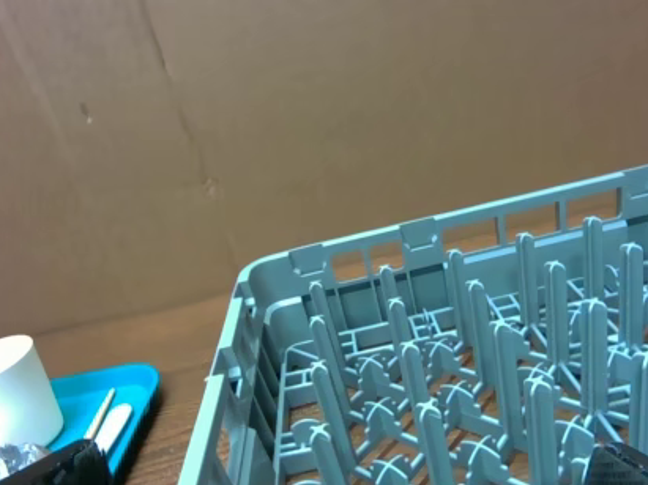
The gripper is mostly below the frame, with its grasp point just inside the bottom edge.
Prompt: How far the fingers are from the cup at (2, 408)?
A) 263 mm
B) 166 mm
C) 417 mm
D) 105 mm
Response: C

